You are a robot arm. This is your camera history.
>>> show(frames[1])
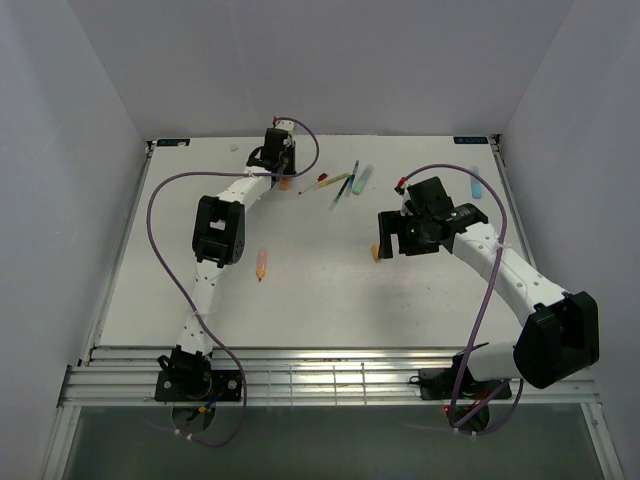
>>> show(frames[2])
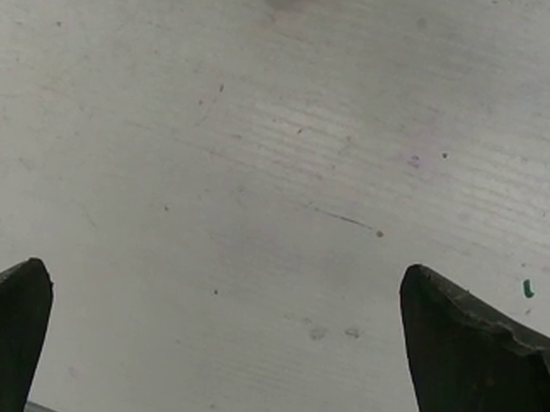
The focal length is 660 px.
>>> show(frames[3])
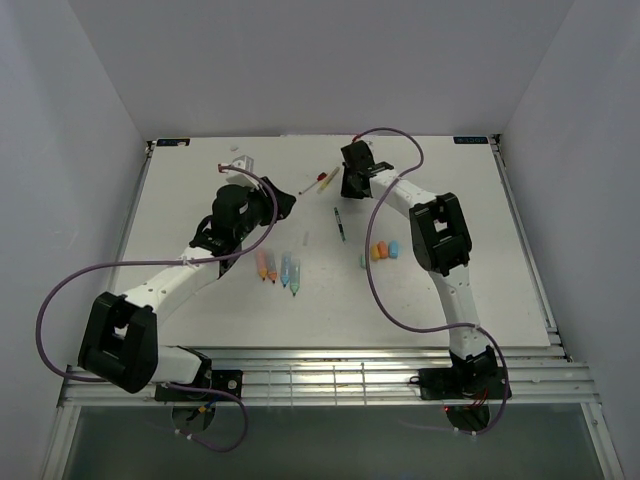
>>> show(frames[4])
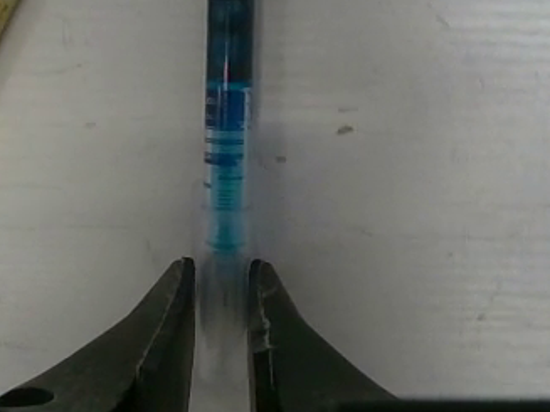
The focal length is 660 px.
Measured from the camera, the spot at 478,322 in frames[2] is 0.109 m away.
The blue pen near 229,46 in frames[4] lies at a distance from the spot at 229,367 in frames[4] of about 0.073 m.
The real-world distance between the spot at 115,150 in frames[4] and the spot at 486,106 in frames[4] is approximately 0.080 m.
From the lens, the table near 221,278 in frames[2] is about 0.289 m away.
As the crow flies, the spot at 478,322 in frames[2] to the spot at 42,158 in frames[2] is 0.225 m.
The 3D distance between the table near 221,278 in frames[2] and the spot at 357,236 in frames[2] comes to 0.063 m.
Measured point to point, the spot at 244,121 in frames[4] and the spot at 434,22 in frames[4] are 0.043 m apart.
